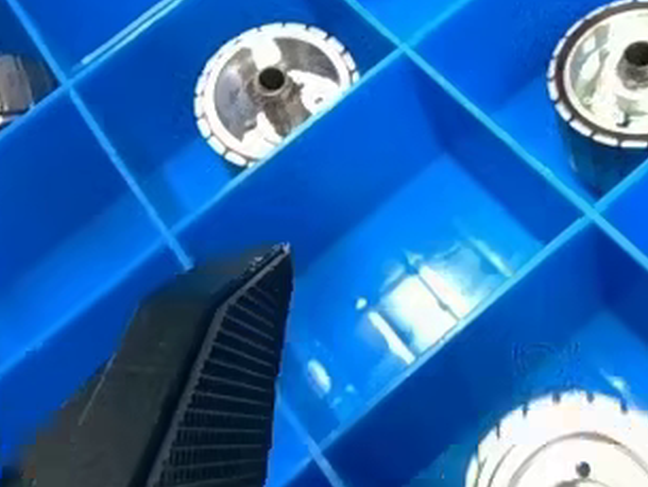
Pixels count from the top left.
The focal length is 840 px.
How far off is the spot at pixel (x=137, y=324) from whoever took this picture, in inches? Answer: ~3.2 in.
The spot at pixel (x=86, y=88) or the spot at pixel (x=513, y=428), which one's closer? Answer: The spot at pixel (x=513, y=428).
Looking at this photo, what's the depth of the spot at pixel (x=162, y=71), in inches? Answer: ~8.7 in.
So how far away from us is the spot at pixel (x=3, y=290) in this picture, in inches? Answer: ~9.1 in.
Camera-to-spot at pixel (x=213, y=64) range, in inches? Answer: ~8.4 in.
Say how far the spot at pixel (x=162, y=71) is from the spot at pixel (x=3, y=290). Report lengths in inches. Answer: ~2.8 in.
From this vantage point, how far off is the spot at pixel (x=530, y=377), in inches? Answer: ~7.2 in.
